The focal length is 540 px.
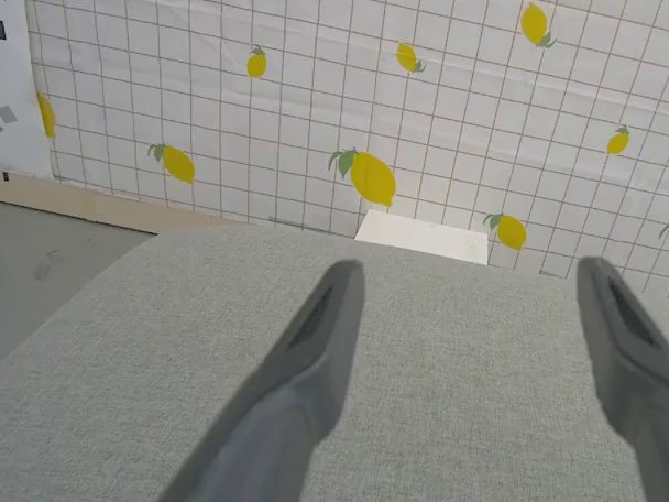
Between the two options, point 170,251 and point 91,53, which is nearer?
point 170,251

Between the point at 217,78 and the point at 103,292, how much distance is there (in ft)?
2.065

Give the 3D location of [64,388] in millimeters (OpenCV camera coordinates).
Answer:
(-134, 69, 305)

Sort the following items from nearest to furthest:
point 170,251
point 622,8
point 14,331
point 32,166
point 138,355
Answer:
point 138,355 < point 170,251 < point 622,8 < point 14,331 < point 32,166

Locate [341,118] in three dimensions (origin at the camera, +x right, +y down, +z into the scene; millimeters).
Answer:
(13, -222, 912)

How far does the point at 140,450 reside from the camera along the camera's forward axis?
10.59 inches

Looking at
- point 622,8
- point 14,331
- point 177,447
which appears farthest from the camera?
point 14,331

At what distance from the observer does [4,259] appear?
1043mm

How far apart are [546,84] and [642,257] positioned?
14.30 inches

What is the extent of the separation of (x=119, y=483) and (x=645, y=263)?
2.993ft

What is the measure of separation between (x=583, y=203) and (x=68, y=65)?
2.937 ft

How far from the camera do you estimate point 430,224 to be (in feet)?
3.153

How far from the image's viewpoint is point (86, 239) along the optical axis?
3.676 feet

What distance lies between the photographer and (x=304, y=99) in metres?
0.913

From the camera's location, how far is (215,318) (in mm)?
360

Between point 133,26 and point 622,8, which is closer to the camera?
point 622,8

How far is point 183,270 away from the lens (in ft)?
1.352

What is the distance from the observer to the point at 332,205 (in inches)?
39.31

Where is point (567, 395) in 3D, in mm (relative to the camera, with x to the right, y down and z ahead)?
(135, 85, 300)

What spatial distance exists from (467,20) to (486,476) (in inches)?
28.03

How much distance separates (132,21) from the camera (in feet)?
3.014

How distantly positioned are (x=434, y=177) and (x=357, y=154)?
0.137 m

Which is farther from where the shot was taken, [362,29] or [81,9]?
[81,9]
